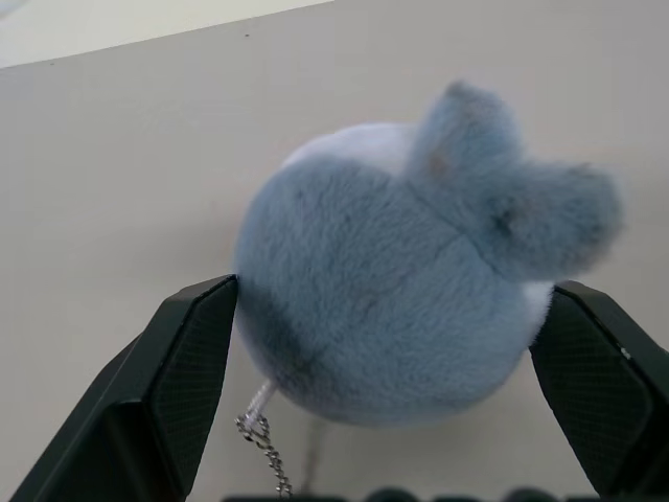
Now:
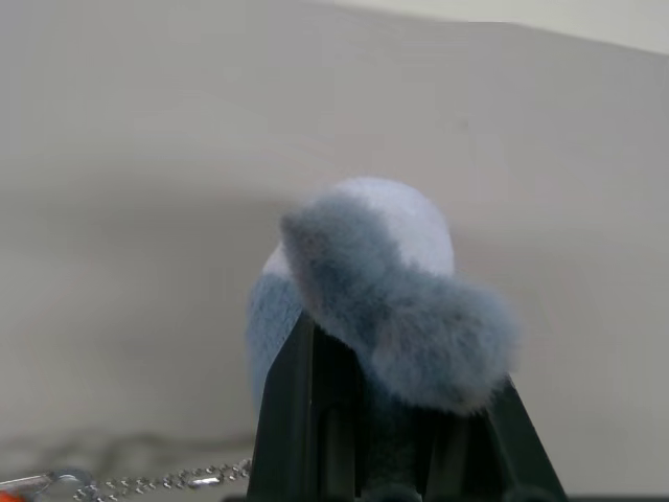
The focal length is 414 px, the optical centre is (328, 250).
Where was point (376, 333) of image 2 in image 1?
moved
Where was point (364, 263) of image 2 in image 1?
moved
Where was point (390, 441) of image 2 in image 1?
moved
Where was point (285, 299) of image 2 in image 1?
moved
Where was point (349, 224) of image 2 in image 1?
moved
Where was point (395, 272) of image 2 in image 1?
moved
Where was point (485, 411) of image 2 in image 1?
on the gripper
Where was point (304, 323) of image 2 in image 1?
on the gripper
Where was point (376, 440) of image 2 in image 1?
moved
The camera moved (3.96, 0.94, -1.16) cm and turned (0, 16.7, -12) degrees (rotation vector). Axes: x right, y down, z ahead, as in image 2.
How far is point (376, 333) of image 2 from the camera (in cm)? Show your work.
Same point in image 1: it moved, so can't triangulate
Depth ≈ 6.3 cm
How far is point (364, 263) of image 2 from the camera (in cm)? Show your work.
Same point in image 1: it moved, so can't triangulate
Depth ≈ 6.4 cm
